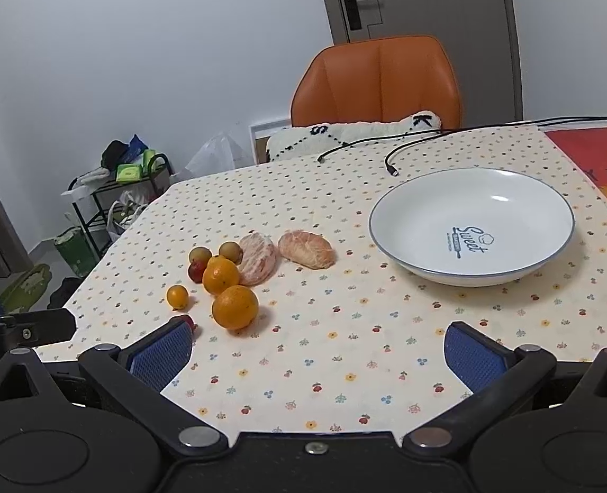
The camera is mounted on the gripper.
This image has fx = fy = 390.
The z-distance from the camera to point (322, 5) is 1.55 meters.
Between point (98, 222) and point (579, 63), the lens is nearest to point (579, 63).
distance from point (98, 222) to point (322, 5) is roughly 1.81 meters
Between point (371, 66) and point (320, 2), the lens is nearest to point (371, 66).
From the viewpoint of this photo, point (356, 228) is 0.46 meters away.
Point (460, 34) sits 1.53 meters from the camera.
